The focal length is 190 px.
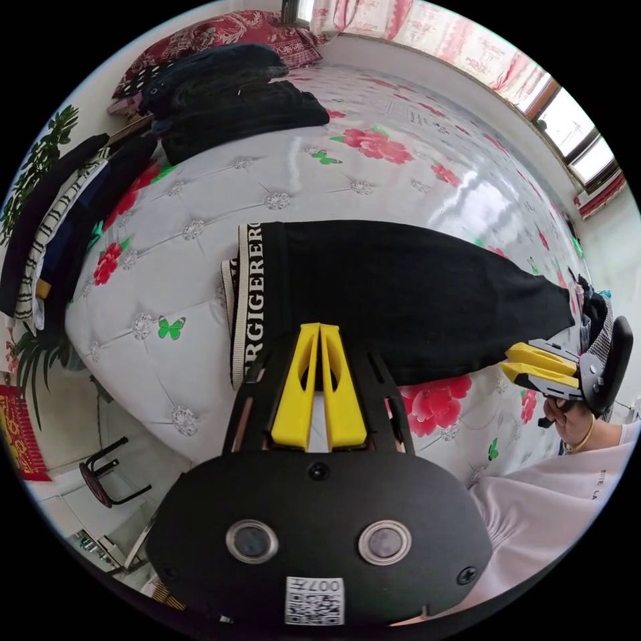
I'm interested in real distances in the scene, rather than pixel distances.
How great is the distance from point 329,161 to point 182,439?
1.623 feet

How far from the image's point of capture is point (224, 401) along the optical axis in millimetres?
183

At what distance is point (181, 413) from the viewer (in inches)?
6.75

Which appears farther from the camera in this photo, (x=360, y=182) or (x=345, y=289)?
(x=360, y=182)

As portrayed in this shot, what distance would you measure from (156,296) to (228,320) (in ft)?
0.417

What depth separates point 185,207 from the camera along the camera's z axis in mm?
235

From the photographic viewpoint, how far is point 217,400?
0.182m

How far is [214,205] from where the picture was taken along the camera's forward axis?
0.239 meters

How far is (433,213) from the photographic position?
272mm

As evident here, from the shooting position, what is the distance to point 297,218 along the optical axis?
0.794 ft

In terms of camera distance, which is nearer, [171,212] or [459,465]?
[459,465]

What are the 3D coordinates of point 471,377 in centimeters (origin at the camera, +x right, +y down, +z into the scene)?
(22.5, 8.4, 21.6)

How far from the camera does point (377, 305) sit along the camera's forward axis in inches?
8.23

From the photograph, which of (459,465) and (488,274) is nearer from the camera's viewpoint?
(459,465)

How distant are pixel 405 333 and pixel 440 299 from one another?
7.8 centimetres

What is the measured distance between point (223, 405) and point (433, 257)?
0.334 meters

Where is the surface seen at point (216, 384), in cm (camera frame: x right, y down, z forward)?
(-11.8, 7.2, 18.6)

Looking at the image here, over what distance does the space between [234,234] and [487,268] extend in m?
0.419

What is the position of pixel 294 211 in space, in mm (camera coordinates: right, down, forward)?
(-38, -157, 244)

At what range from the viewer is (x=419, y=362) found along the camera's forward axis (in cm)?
20.1

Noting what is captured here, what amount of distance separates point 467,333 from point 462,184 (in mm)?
403
